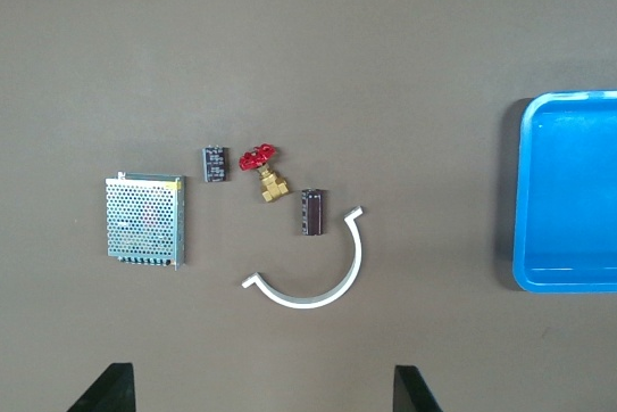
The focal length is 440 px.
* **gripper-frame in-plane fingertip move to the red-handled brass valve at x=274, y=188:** Left 1.5cm / up 7.0cm
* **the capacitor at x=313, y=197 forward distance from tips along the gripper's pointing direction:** 43.4cm
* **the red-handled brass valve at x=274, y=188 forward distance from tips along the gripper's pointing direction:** 44.1cm
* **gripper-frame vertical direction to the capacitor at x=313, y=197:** Up
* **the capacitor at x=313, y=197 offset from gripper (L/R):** Right 3.7cm
